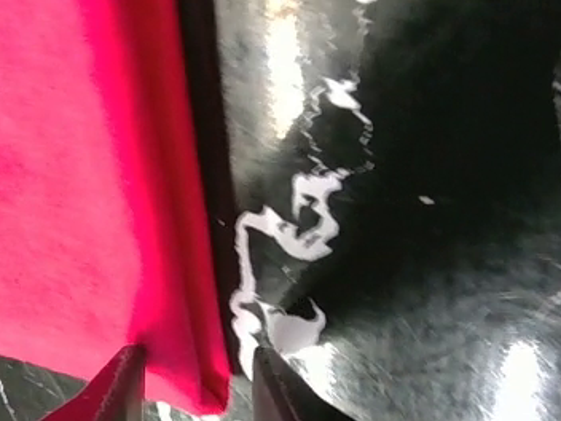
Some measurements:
The distance from the camera to the surface at <510, 112> is 103 mm.
The picture puts the surface at <337, 150> at a depth of 116 mm.
The estimated distance from the surface at <553, 32> to the surface at <115, 340> is 109 mm.
The distance of the surface at <550, 330> from the surface at <513, 318> is about 7 mm.
Comparing the surface at <553, 32> and the surface at <513, 318>, the smaller distance from the camera belongs to the surface at <553, 32>.
The surface at <96, 335> and the surface at <550, 330> differ in depth, and the closer of them is the surface at <550, 330>.
The surface at <115, 340> has a depth from the camera of 147 mm.
